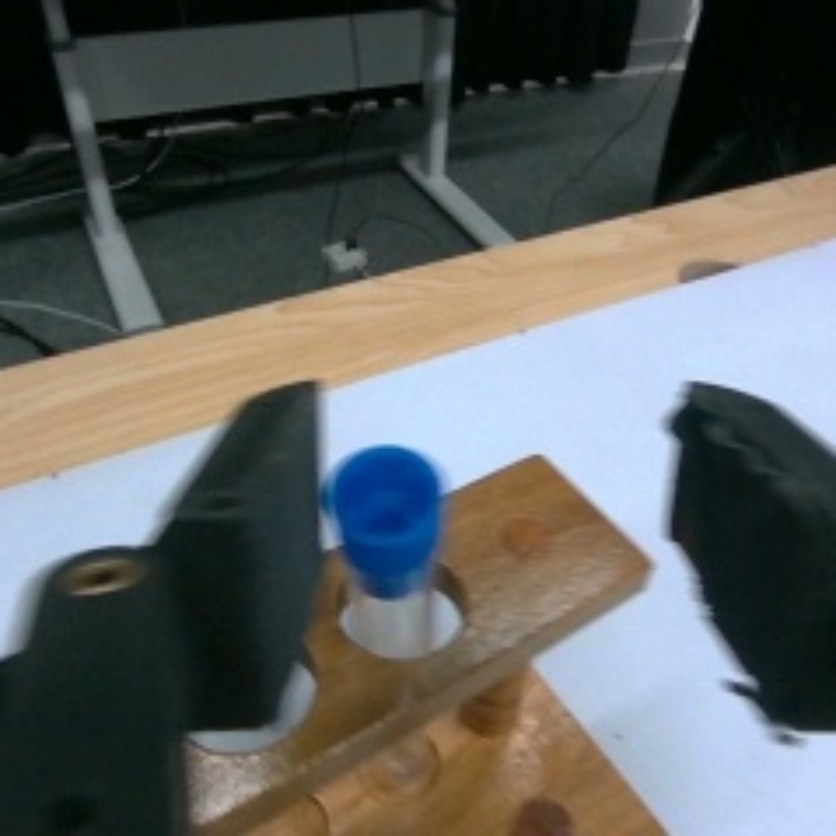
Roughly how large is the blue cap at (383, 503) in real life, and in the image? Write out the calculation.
Actual size ≈ 1.9 cm
Endpoints: (383, 445), (383, 596)
Apparent size = 596 − 445 = 151 px
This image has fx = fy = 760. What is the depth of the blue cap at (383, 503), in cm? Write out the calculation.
Distance = focal length × actual size ÷ apparent size = 760 × 1.9 ÷ 151 = 9.6 cm
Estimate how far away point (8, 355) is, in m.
1.268
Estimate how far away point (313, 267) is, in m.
1.496
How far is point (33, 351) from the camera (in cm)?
127.9
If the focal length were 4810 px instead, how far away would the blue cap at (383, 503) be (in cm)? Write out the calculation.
Distance = focal length × actual size ÷ apparent size = 4810 × 1.9 ÷ 151 = 60.5 cm
